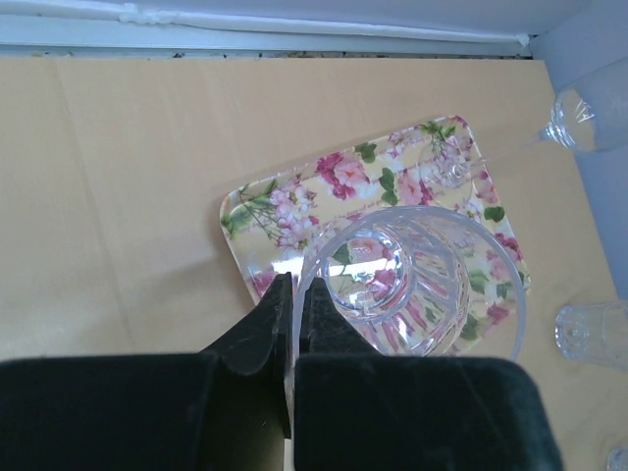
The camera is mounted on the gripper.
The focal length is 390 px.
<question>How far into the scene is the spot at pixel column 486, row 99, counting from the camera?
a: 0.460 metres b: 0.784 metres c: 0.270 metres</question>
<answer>a</answer>
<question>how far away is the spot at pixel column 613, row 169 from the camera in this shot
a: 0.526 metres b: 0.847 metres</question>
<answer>a</answer>
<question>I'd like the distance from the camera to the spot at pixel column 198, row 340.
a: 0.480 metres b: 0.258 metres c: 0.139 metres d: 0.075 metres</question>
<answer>b</answer>
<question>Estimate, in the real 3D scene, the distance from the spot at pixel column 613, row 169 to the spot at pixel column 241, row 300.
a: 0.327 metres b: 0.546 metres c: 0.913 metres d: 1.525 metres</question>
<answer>b</answer>
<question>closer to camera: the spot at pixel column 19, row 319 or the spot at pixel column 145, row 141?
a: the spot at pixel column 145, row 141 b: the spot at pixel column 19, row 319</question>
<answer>b</answer>
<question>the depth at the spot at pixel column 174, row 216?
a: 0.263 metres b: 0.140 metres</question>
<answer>a</answer>
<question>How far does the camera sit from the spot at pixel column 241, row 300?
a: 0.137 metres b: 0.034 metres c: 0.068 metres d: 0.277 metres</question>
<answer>d</answer>
